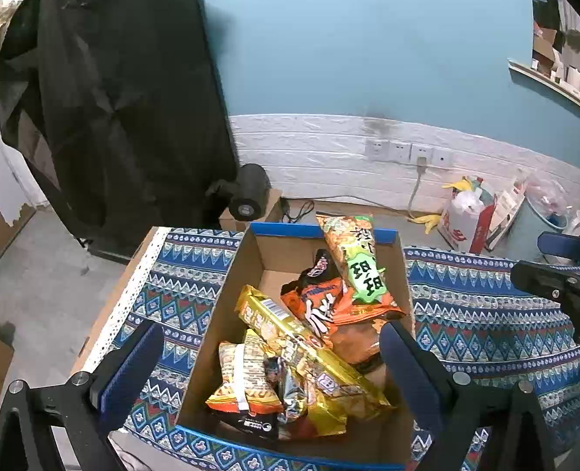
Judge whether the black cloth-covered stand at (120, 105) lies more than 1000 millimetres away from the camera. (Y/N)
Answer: N
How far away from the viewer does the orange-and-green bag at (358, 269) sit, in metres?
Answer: 0.292 metres
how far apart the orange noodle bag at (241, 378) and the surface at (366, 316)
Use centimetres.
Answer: 14.9 centimetres
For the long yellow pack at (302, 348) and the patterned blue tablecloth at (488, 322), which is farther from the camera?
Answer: the patterned blue tablecloth
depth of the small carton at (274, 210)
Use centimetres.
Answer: 102.7 centimetres
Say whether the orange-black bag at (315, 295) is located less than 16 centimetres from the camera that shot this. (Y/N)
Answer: N
